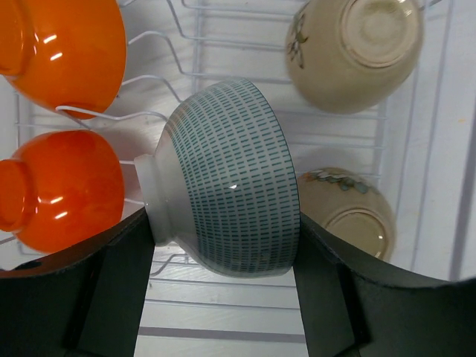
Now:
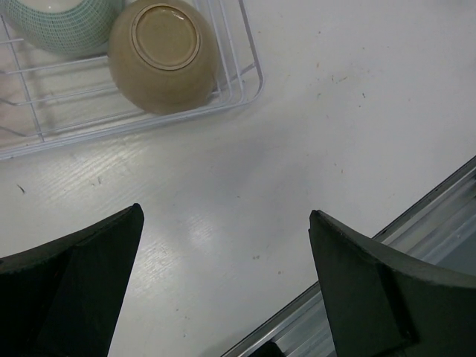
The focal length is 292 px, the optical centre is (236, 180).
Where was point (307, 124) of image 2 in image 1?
hidden
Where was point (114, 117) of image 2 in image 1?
hidden
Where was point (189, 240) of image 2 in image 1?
out of view
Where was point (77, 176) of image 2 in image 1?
[201, 287]
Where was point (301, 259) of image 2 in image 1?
out of view
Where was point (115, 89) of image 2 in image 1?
hidden
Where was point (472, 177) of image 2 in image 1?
out of view
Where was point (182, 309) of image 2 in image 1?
out of view
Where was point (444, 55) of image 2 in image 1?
out of view
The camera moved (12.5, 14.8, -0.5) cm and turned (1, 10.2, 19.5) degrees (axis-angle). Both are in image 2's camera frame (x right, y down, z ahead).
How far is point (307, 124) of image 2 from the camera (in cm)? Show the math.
Same point in image 1: hidden, so can't triangulate
Depth by eye ≈ 38.3 cm
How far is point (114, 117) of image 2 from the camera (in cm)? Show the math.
Same point in image 1: hidden, so can't triangulate
Depth by eye ≈ 32.8 cm
